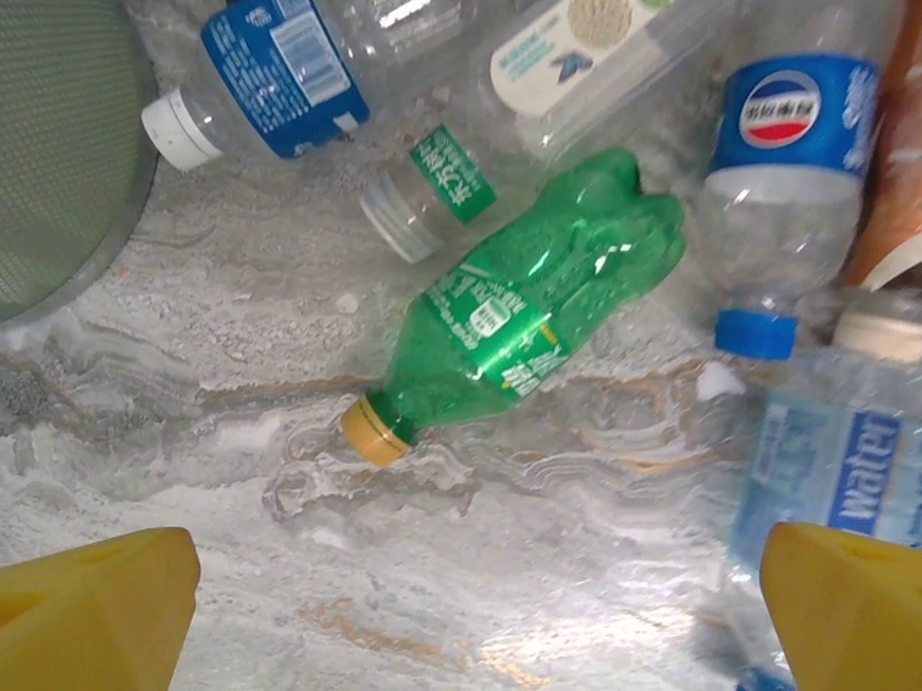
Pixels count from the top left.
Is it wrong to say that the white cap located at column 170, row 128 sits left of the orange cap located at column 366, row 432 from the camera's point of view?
no
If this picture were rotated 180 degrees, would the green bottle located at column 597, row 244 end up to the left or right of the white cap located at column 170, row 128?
left
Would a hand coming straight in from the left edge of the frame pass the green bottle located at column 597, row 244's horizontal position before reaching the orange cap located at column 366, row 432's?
no
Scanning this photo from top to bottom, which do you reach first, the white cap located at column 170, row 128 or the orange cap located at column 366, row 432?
the white cap
